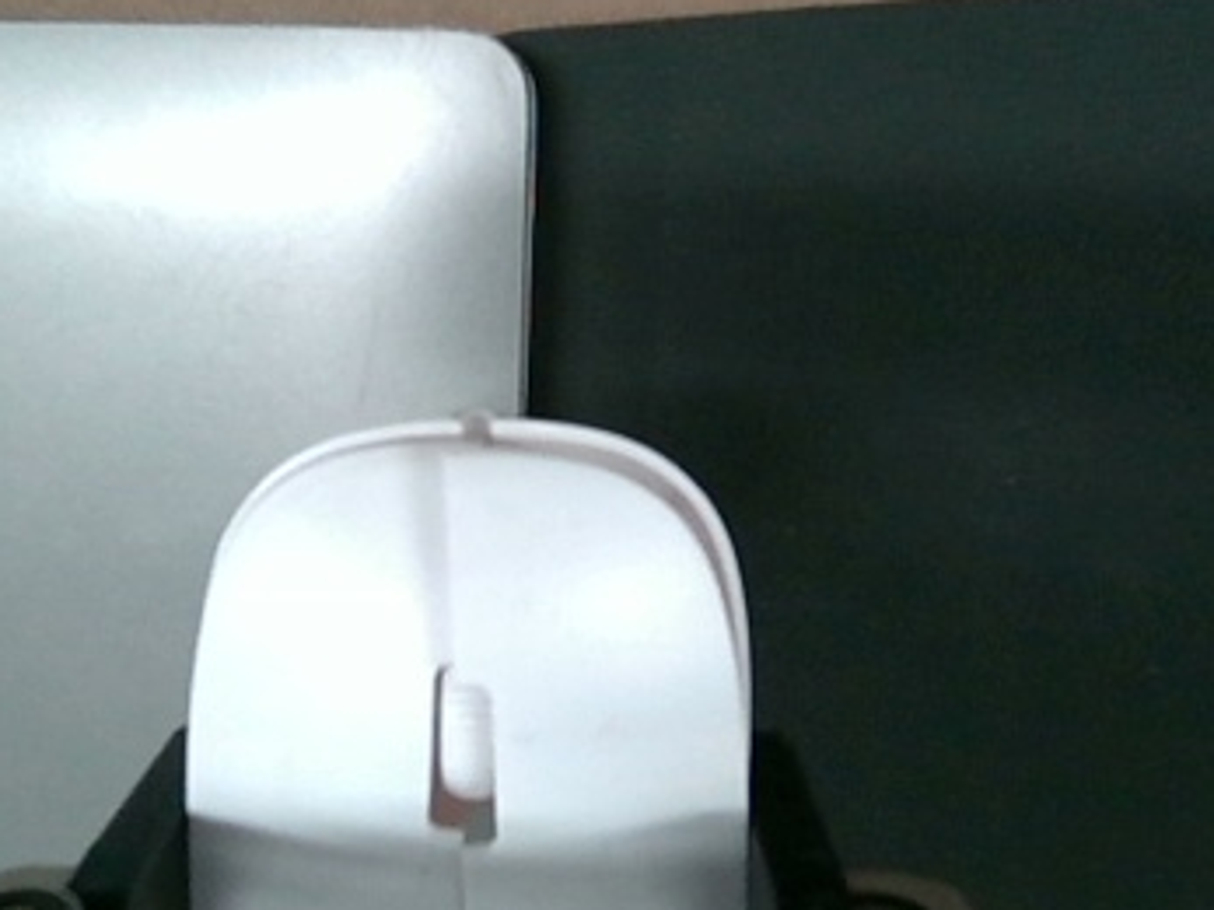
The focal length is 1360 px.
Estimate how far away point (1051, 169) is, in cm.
20.1
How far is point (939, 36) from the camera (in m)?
0.201
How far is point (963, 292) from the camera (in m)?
0.204
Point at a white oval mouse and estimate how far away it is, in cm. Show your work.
Location: (470, 694)
Edges: (190, 787), (746, 787)
Span in the image = 746 - 190 = 556 px
Actual span ~ 5.3 cm
Depth = focal length * actual span / span in the image = 1360 * 5.3 / 556 = 13.0 cm
